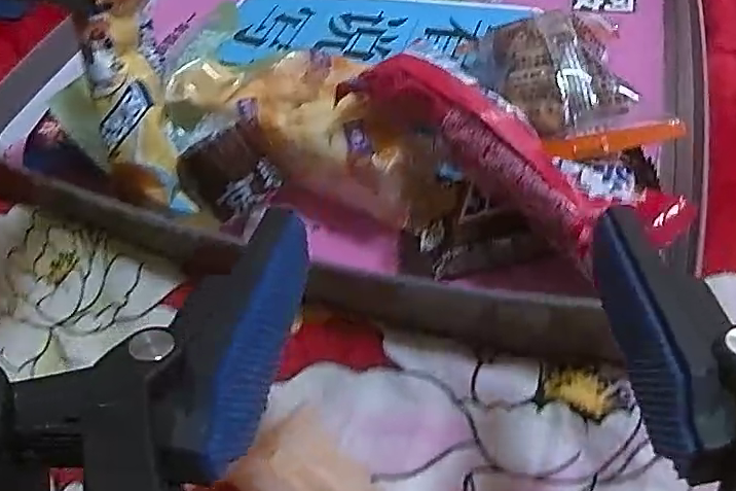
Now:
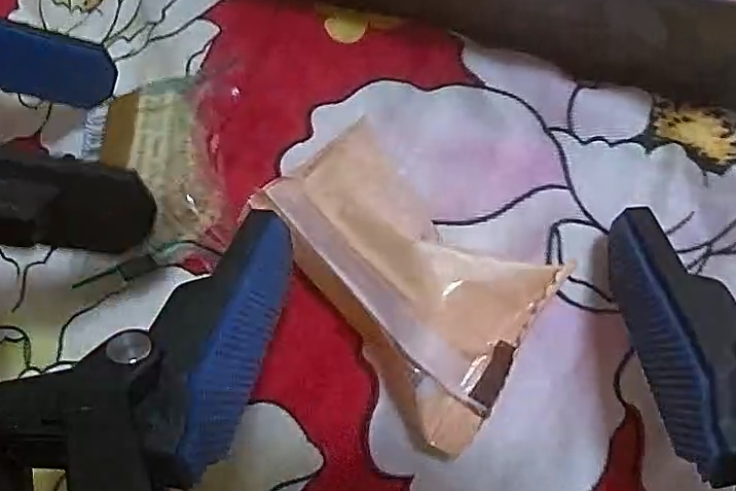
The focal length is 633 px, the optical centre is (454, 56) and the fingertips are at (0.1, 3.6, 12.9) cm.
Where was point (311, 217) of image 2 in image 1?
[280, 486]
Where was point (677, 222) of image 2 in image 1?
[567, 461]
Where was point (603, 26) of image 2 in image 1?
[494, 321]
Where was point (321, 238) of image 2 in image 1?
out of view
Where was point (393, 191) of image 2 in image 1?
[341, 462]
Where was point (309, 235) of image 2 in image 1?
out of view
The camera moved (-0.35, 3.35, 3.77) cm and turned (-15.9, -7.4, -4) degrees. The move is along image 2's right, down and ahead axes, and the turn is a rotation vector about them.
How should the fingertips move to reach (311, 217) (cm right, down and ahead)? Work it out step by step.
In image 1: (280, 486)
Lens distortion: too large to triangulate
Depth by eye ≈ 11.7 cm
Right of the camera = (x - centre x) * depth / focal length = (311 - 454) * 11.7 / 633 = -2.6 cm
Down from the camera = (y - centre y) * depth / focal length = (217 - 56) * 11.7 / 633 = 3.0 cm
From the fingertips = (right, down, depth) - fingertips = (-2.6, 3.0, 11.7) - (0.1, 3.6, 12.9) = (-2.7, -0.6, -1.2) cm
Would the fingertips close on that exact spot? maybe
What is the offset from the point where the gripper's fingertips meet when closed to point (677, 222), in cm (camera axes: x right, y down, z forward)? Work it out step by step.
In image 1: (567, 461)
Lens distortion: significant, but it mostly cancels in the depth
With the camera's turn undone = (567, 461) rotated by (15.9, 7.4, 4) degrees = (614, 262)
Shift in x = 614 - 677 = -63 px
Pixels from centre = 614 - 454 = 160 px
Depth = (focal length * move right - pixels from centre * move ahead) / shift = (633 * (-0.35) - 160 * 3.77) / (-63) = (-221.55 - 603.2) / (-63) = -824.75 / (-63) = 13.1 cm
Right of the camera ≈ 5.0 cm
Down from the camera ≈ 3.7 cm
From the fingertips = (right, down, depth) - fingertips = (5.0, 3.7, 13.1) - (0.1, 3.6, 12.9) = (4.9, 0.1, 0.2) cm
Would the fingertips close on that exact spot? maybe
